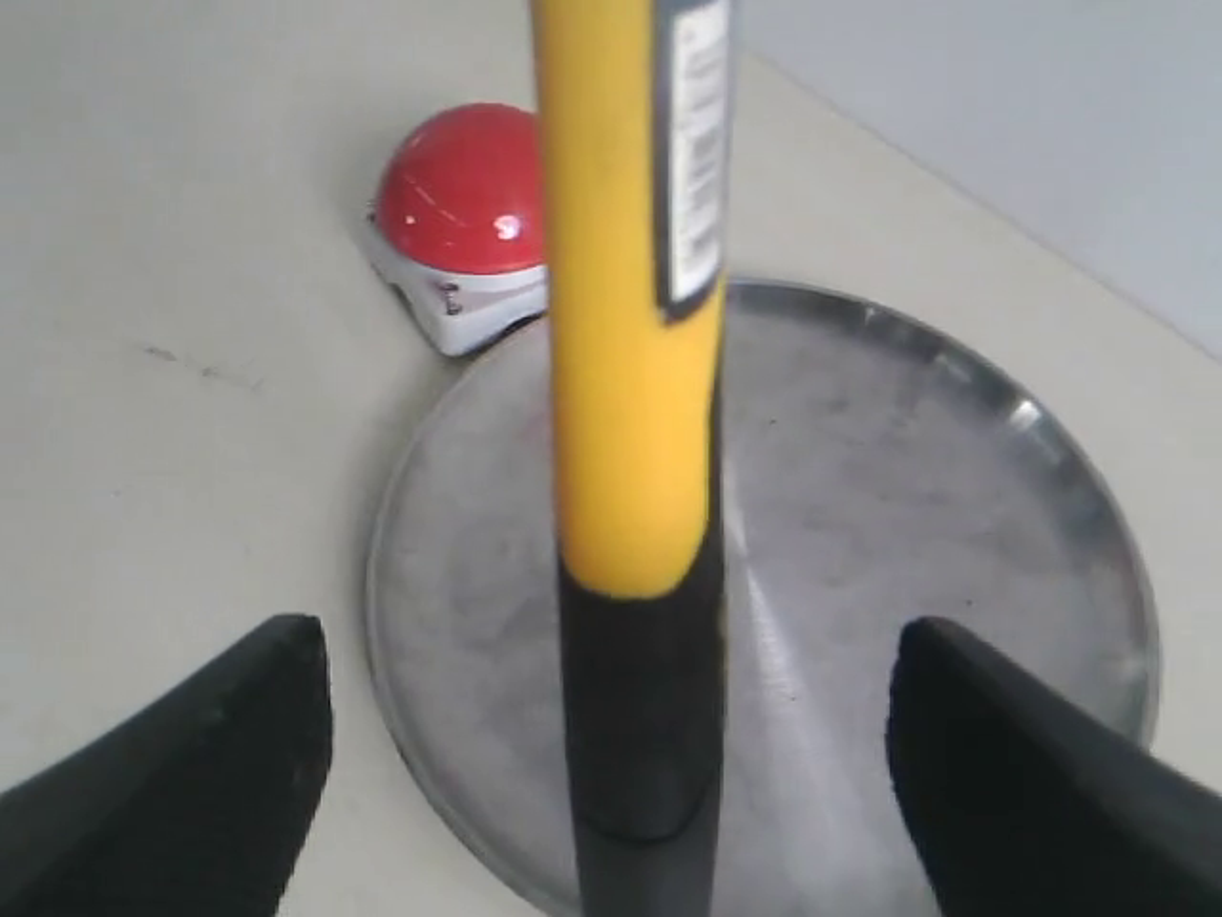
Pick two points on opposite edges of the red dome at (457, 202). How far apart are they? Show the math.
Physical size ≈ 7.1 cm
Edge pixels: (455, 110), (460, 272)
Apparent size = √((460 - 455)² + (272 - 110)²) = 162 px
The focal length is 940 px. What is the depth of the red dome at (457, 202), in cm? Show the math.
Distance from the camera = focal length × physical size / apparent size = 940 × 7.1 / 162 = 41.2 cm
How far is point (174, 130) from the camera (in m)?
0.507
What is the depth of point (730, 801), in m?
0.296
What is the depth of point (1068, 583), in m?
0.342
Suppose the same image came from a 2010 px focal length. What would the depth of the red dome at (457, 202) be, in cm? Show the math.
Distance from the camera = focal length × physical size / apparent size = 2010 × 7.1 / 162 = 88.1 cm
